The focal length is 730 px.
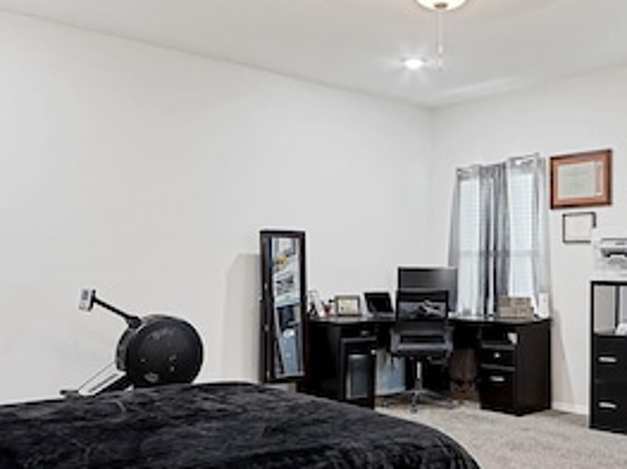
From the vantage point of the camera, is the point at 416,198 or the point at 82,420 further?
the point at 416,198

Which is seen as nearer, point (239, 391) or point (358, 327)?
point (239, 391)

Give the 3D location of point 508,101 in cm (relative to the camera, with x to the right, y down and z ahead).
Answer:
(180, -121, 657)

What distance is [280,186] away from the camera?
620cm

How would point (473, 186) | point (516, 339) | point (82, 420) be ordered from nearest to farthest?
point (82, 420), point (516, 339), point (473, 186)

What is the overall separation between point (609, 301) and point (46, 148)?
4.26 m

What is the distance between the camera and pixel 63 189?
17.1 feet

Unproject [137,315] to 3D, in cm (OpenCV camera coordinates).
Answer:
(-121, 58, 541)

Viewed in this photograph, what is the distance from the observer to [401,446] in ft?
7.45

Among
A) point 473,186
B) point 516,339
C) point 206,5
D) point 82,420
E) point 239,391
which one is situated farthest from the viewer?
point 473,186

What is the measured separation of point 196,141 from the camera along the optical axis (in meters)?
5.80

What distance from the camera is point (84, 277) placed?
207 inches

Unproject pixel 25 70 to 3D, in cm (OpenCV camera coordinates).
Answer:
(-181, -104, 512)

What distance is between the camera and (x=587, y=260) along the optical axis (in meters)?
5.85

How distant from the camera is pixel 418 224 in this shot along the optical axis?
7198 mm

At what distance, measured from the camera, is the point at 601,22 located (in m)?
4.66

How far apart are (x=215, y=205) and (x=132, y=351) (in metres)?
1.51

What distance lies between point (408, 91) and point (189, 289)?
2.71 m

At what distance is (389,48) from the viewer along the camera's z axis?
545 cm

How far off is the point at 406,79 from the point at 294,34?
1444 mm

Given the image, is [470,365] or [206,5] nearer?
[206,5]

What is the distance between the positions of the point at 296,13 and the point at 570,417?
3666 millimetres

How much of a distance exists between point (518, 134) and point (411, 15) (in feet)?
7.13
